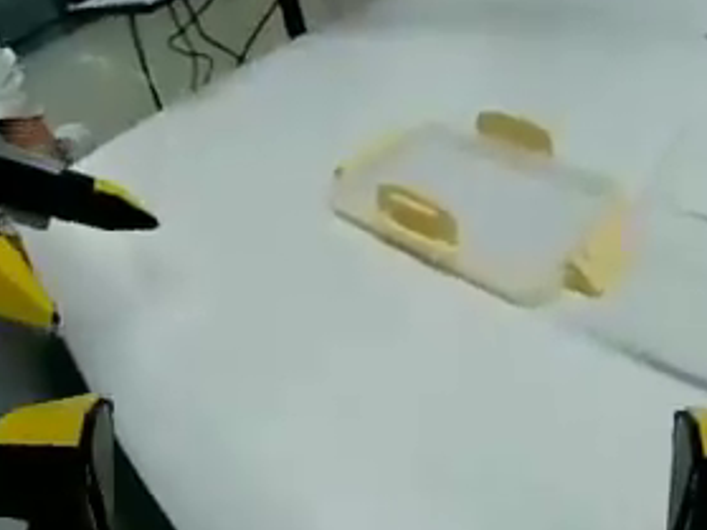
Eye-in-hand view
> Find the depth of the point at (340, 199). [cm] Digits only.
36.3
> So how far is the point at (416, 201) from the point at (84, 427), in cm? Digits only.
22.2
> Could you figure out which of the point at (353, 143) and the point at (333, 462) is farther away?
point at (353, 143)
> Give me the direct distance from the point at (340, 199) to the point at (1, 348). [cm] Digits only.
26.3
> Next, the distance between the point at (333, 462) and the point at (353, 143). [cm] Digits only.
27.1
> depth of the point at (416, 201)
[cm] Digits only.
28.7
